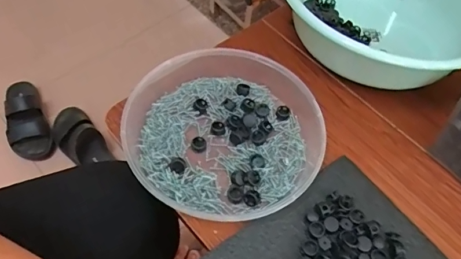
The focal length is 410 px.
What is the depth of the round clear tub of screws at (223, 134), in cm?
48.5
